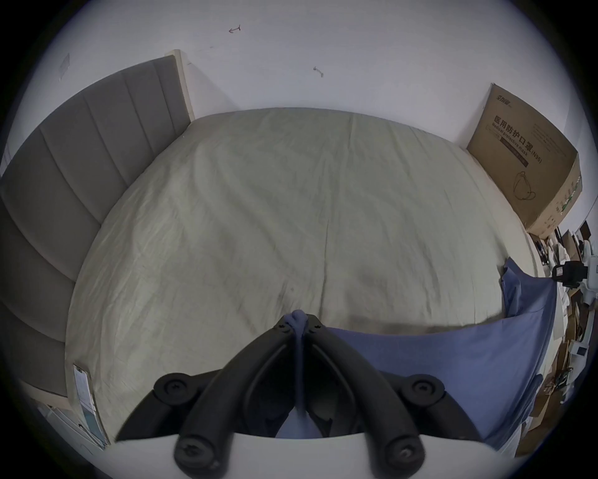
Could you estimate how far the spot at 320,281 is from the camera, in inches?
Estimated at 8.3 in.

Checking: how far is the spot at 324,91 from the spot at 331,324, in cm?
That's roughly 80.9 cm.

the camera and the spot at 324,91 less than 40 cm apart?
no

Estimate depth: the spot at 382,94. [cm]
It's roughly 53.5 cm from the lens.

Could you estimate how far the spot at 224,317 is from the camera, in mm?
The spot at 224,317 sits about 183 mm away.

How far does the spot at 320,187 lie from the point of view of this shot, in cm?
30.4 cm from the camera.

